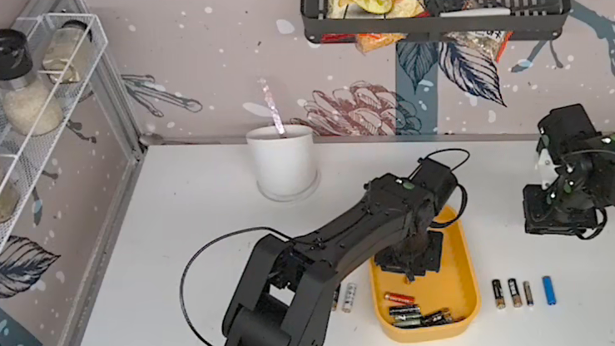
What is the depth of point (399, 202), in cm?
75.7
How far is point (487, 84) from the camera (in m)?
1.217
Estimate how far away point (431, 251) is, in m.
0.935
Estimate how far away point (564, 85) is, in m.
1.214
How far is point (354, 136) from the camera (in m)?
1.278
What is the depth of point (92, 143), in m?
1.140
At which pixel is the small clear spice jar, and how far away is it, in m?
(64, 53), 0.859 m
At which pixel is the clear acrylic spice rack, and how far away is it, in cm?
(24, 81), 76.3 cm
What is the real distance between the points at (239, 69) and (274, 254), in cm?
65.4
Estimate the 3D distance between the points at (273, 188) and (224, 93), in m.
0.222
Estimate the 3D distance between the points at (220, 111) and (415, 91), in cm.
39.9
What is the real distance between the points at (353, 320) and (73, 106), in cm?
52.3
